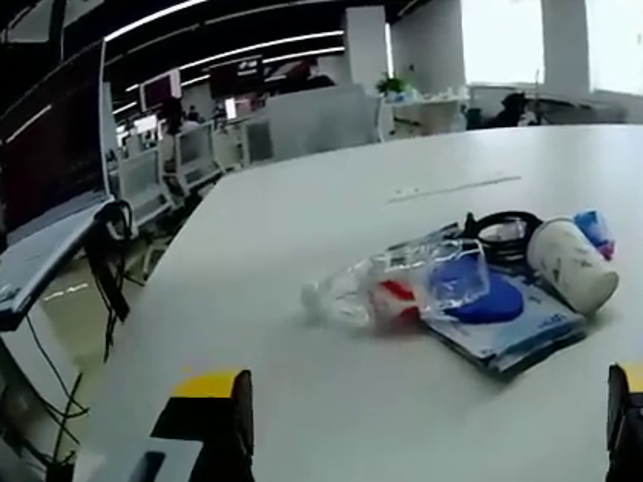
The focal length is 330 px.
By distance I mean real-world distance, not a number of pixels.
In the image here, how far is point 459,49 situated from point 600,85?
8.229 feet

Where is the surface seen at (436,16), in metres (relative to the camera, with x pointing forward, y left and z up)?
(4.097, -1.572, 3.657)

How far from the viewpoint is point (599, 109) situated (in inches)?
62.09

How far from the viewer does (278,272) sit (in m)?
0.426

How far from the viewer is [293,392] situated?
9.69 inches

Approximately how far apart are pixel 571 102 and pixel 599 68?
50.2 centimetres

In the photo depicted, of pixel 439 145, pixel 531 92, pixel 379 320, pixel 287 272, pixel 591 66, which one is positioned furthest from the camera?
pixel 531 92

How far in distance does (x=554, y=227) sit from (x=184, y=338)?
1.332 ft

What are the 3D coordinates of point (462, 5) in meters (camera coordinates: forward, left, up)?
(3.389, -1.709, 3.370)

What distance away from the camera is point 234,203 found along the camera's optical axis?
767 millimetres

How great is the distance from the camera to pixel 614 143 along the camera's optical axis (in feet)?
2.386

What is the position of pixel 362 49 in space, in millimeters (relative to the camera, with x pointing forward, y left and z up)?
(4996, -520, 3337)

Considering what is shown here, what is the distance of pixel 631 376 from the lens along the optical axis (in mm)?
61

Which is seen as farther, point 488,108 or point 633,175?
point 488,108

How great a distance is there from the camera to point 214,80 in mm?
3075

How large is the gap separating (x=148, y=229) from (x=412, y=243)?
2.434 meters

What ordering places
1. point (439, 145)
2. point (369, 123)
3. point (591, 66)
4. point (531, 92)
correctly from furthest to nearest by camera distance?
point (531, 92), point (591, 66), point (369, 123), point (439, 145)

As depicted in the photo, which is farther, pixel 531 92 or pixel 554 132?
pixel 531 92

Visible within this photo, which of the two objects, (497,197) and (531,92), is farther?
(531,92)

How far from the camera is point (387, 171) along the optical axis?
755 mm

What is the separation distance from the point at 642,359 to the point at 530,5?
3821 mm

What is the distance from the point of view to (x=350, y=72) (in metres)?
5.125

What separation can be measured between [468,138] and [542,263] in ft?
2.807
